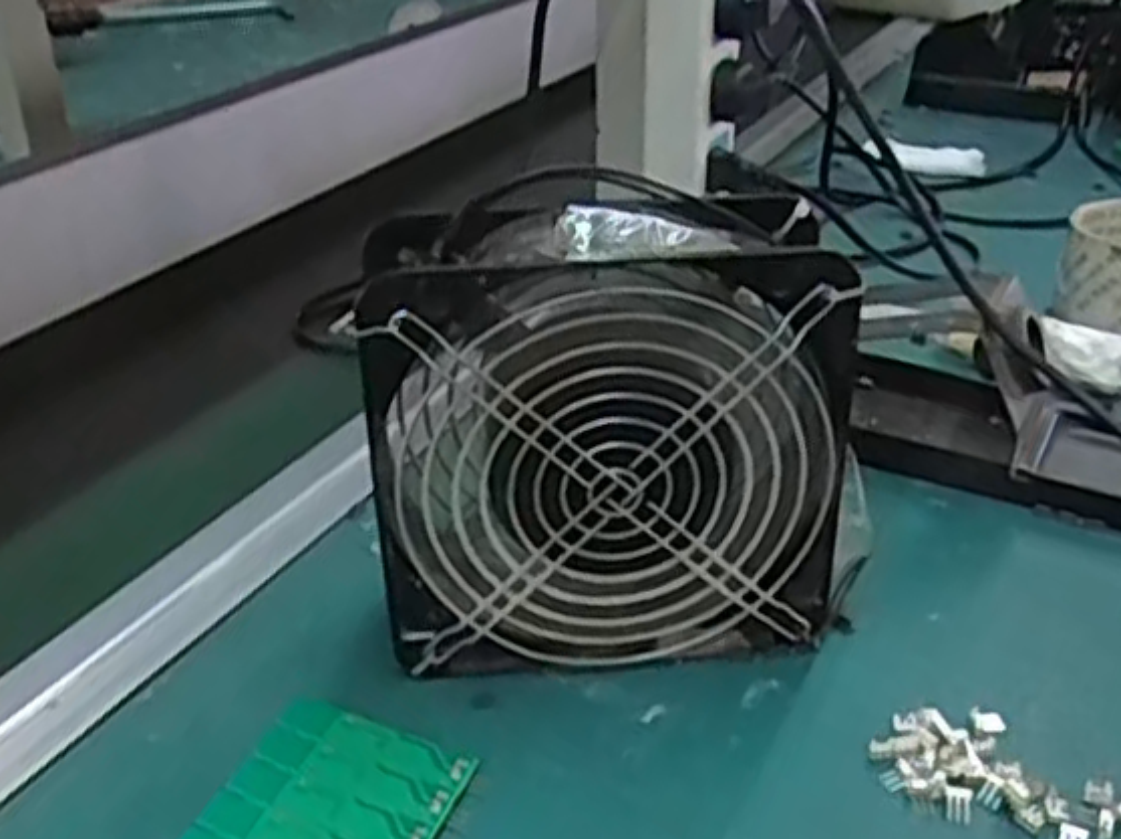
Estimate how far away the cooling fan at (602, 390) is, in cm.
40.1
